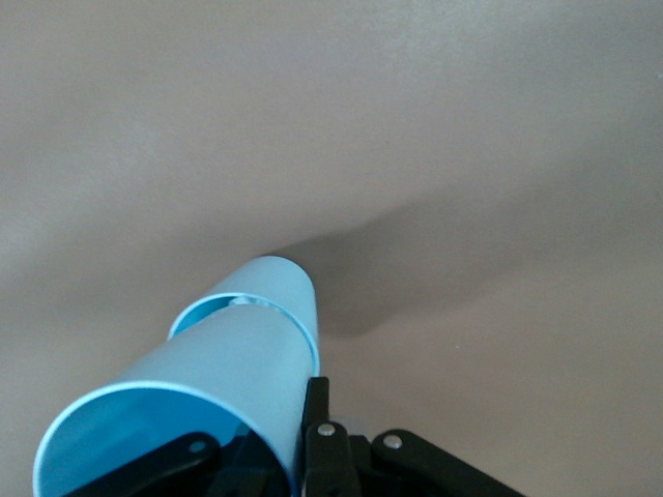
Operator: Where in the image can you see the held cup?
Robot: (198, 374)
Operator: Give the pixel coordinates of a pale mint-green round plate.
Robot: There isn't a pale mint-green round plate in this view.
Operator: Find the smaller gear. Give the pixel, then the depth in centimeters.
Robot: There isn't a smaller gear in this view.
